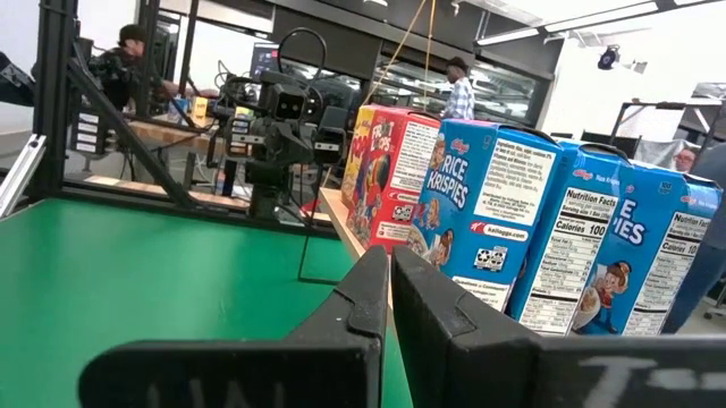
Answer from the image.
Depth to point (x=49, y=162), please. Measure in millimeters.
605 millimeters.
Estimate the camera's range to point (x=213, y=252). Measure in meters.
0.576 meters.
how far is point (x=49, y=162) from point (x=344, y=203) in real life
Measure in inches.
20.4 inches.
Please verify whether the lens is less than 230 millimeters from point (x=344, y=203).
No.
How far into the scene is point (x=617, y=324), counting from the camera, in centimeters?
24.3 centimeters.
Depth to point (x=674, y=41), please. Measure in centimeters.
355.3 centimeters.
